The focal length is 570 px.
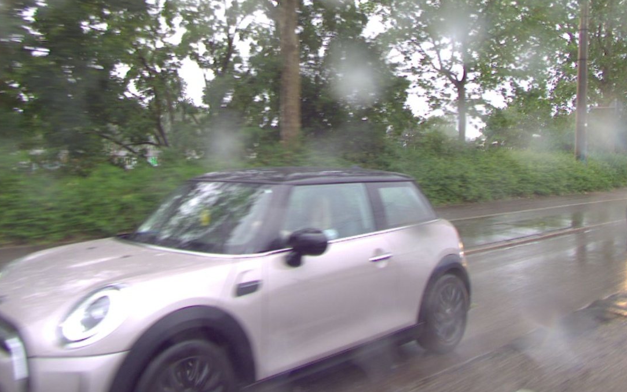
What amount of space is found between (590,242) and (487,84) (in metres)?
9.96

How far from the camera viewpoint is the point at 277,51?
14577mm

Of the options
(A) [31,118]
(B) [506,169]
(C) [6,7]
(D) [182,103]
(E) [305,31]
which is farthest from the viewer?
(D) [182,103]

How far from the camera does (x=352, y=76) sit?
14.3 m

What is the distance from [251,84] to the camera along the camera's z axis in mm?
14003

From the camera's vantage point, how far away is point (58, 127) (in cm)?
1120

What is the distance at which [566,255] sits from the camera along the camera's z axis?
31.0ft

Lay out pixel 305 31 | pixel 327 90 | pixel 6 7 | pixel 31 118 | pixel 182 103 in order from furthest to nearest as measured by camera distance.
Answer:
pixel 182 103 → pixel 305 31 → pixel 327 90 → pixel 31 118 → pixel 6 7

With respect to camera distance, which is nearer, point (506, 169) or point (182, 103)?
point (506, 169)

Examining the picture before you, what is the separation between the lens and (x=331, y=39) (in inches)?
573

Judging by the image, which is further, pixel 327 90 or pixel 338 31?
pixel 338 31

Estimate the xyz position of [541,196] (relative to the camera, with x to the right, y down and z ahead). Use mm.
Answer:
(7889, -37, 20912)

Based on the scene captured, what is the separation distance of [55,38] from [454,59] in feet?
52.5

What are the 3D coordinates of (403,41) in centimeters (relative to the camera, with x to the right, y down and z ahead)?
(352, -587, 2264)

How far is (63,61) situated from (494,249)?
8428 millimetres

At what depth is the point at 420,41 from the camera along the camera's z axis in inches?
808

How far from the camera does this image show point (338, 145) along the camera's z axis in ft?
50.6

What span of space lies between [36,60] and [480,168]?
13.4m

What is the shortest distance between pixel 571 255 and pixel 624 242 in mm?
2496

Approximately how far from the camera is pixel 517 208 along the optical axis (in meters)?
16.5

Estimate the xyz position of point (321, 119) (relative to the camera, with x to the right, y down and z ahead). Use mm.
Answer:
(211, -2007, 15532)

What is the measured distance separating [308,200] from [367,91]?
38.4 ft
